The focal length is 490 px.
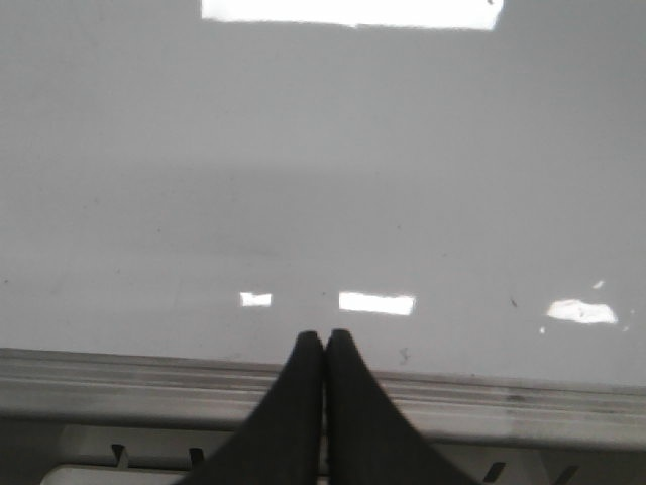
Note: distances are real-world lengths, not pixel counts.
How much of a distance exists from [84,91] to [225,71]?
0.046 m

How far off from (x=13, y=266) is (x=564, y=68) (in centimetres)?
19.5

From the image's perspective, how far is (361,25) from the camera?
169mm

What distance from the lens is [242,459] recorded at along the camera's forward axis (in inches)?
2.62

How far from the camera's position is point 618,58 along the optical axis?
6.82 inches

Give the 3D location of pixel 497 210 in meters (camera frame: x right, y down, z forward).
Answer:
(0.058, -0.007, 0.169)

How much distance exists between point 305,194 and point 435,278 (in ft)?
0.171

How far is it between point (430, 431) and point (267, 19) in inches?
5.66

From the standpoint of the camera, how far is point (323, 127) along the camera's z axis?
16.7cm

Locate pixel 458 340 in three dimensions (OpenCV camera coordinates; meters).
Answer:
(0.044, 0.036, 0.166)

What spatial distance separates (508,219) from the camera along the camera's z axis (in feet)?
0.553

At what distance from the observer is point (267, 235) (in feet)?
0.538

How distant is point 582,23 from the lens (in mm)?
173

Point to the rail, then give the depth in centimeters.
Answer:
[120,378], 15.5 centimeters

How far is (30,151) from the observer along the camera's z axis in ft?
0.529
